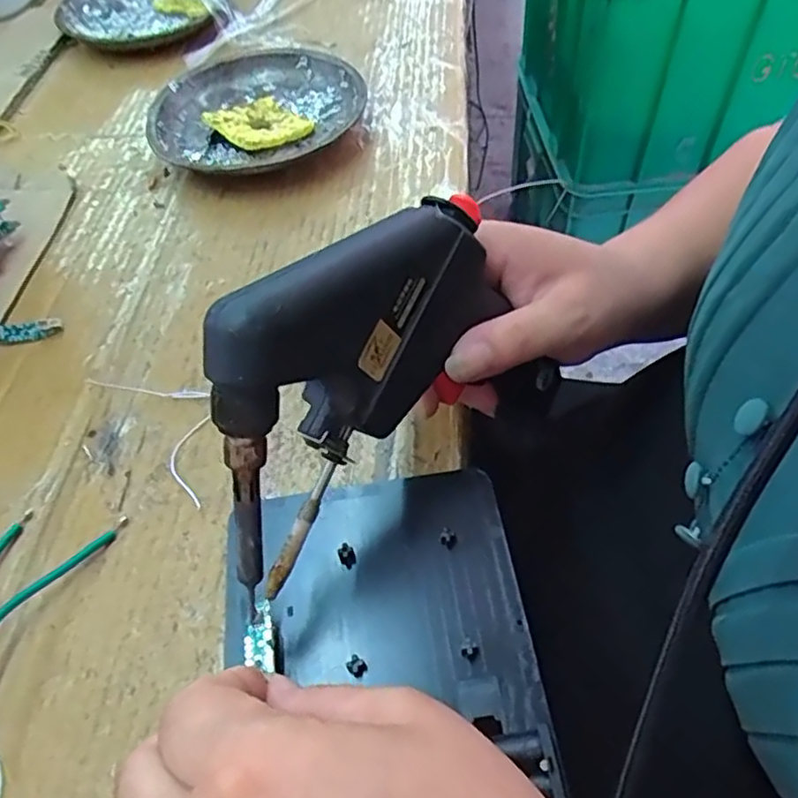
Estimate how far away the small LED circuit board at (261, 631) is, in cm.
23.2
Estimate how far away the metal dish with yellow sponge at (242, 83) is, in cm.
46.3
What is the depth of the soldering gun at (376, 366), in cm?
23.4
